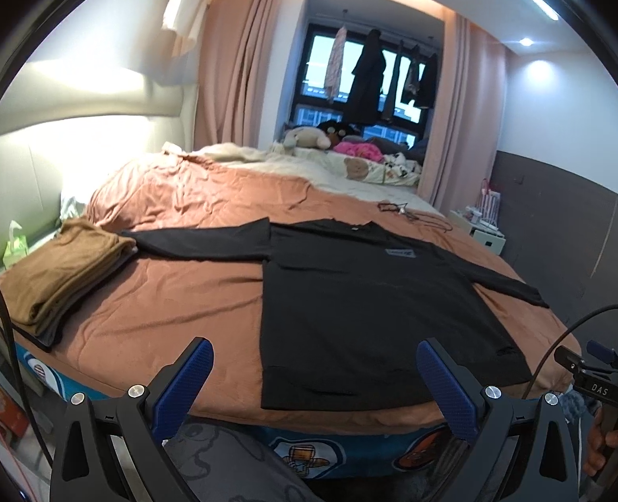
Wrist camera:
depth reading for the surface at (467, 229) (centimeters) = 148
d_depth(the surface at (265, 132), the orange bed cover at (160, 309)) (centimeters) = 134
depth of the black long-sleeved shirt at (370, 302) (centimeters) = 42
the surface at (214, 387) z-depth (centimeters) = 24
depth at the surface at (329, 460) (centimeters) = 31
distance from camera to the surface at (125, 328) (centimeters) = 27
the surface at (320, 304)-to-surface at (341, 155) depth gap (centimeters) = 139
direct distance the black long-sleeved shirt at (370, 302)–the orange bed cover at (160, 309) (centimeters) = 36
